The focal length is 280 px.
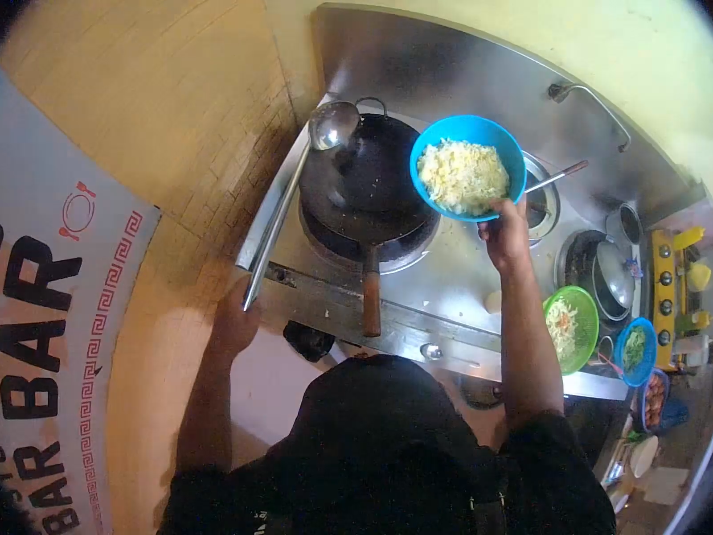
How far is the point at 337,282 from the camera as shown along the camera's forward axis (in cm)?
69.8

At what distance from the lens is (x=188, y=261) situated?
0.783 metres

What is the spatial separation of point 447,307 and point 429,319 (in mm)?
57

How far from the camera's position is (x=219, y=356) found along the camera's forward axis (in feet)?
1.241

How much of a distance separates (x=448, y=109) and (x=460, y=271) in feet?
1.809

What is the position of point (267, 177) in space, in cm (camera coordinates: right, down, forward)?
(-38.3, -38.4, 108.7)

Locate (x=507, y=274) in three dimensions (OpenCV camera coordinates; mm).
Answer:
(218, 10, 355)

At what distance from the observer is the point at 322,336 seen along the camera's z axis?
1.106 m

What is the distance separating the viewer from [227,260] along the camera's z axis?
1.007 m

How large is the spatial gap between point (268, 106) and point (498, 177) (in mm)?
861

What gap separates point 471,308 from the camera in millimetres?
673

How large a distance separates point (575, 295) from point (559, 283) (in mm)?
82

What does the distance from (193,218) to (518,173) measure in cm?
85.8

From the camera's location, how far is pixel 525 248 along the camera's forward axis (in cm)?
32.8

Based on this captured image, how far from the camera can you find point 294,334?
1.118 metres

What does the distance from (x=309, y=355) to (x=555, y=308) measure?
37.66 inches

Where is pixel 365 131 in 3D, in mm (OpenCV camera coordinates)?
(22, -365, 671)

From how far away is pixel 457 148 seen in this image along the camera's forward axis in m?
0.392
